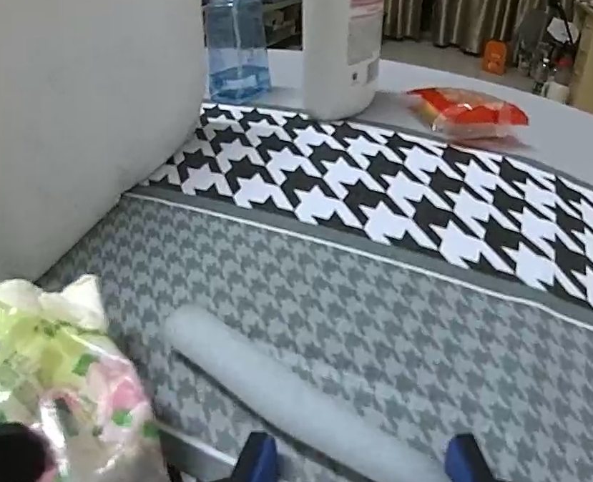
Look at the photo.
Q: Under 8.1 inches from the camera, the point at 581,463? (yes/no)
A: yes
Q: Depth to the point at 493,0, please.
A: 111.8 inches
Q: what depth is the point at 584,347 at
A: 5.5 inches
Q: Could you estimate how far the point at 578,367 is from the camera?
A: 5.3 inches
